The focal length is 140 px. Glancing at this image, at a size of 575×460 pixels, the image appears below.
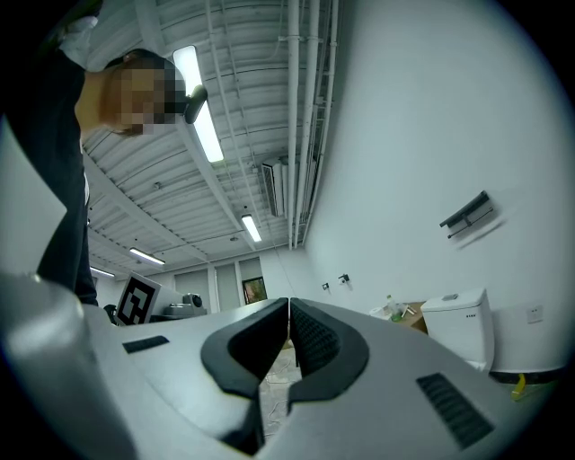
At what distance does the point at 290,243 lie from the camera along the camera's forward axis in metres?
3.985

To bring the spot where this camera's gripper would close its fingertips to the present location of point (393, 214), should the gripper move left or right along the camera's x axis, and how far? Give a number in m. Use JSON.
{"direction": "right", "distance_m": 0.825}

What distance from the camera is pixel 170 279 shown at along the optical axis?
3.743 meters

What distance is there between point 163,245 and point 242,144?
3.290 m

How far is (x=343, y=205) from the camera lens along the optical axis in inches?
64.31

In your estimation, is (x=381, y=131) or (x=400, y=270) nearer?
(x=381, y=131)

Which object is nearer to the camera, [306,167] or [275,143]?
[275,143]

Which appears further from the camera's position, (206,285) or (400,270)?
(206,285)

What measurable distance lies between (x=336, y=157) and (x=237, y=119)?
1.292m

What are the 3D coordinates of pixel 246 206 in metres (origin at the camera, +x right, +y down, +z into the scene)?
(-0.867, -0.527, 2.692)

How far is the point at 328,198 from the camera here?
2007 millimetres

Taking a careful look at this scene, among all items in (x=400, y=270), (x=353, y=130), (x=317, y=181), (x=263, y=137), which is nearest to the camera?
(x=400, y=270)

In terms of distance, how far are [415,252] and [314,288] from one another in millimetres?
3455

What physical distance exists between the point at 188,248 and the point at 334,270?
3.672 metres

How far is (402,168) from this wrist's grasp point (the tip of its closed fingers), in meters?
1.103

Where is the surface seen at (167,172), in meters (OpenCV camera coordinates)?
(-1.809, -0.880, 1.532)

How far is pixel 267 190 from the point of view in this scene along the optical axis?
2.287 m

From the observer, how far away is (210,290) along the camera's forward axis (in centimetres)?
377.0

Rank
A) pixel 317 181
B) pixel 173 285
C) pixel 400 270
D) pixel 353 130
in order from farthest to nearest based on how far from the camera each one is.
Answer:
pixel 173 285
pixel 317 181
pixel 353 130
pixel 400 270

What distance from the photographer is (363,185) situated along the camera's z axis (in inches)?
46.61

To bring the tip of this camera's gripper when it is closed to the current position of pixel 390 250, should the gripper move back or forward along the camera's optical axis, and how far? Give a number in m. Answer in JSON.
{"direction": "forward", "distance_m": 0.907}

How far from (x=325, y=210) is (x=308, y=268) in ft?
8.030

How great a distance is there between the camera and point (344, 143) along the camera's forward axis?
4.102 feet

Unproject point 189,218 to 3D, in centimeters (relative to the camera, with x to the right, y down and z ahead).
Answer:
(-207.7, -27.4, 245.5)

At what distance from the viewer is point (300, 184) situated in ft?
6.714

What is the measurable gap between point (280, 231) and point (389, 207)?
325.8 cm

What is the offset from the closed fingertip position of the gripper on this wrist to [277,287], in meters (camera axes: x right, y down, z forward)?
(-0.349, 1.640, 3.820)
